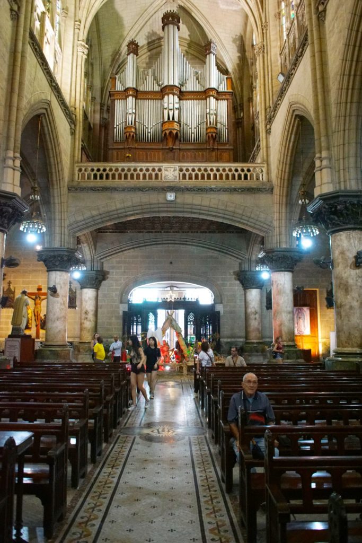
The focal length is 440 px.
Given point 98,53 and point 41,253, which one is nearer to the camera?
point 41,253

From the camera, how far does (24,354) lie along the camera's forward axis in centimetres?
1174

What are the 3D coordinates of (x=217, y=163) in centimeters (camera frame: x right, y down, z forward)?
(124, -367, 1494)

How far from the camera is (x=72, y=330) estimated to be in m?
20.2

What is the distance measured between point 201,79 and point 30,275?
38.8 feet

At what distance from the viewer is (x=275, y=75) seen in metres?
15.3

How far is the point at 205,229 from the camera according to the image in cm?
1972

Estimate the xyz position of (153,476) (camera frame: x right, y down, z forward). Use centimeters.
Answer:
(-30, 221, 473)

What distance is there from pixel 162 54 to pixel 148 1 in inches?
164

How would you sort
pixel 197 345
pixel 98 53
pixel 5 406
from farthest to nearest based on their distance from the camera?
pixel 98 53
pixel 197 345
pixel 5 406

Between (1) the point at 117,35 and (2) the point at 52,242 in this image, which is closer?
(2) the point at 52,242

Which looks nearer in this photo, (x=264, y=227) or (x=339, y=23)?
(x=339, y=23)

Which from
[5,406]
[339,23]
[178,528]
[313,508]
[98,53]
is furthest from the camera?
[98,53]

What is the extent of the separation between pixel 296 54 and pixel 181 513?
11.8m

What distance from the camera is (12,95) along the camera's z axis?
9.82 m

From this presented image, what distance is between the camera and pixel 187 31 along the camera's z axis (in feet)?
75.7

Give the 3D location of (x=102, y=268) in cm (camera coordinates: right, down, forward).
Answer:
(-366, -16, 2050)

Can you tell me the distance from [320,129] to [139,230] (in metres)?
11.2

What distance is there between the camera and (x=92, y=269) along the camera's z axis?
20.0 meters

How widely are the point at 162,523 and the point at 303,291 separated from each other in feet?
58.4

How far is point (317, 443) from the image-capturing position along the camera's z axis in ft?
11.1

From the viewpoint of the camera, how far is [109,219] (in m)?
14.8

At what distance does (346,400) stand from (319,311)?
15449 mm
